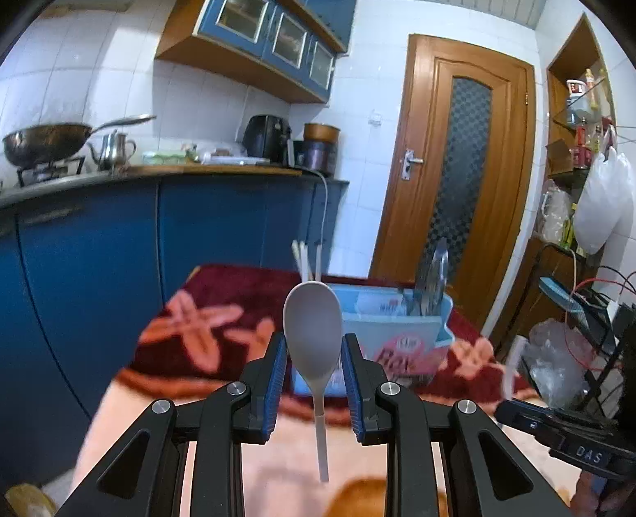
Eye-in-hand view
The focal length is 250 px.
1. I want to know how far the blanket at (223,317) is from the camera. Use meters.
0.350 meters
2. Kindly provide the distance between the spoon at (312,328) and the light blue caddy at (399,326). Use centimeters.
14.8 centimeters
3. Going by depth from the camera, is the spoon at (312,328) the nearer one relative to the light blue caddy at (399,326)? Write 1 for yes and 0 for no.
1
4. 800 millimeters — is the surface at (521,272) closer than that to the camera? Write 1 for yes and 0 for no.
0
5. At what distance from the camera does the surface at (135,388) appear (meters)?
0.191 meters
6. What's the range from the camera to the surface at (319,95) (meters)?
1.364 meters
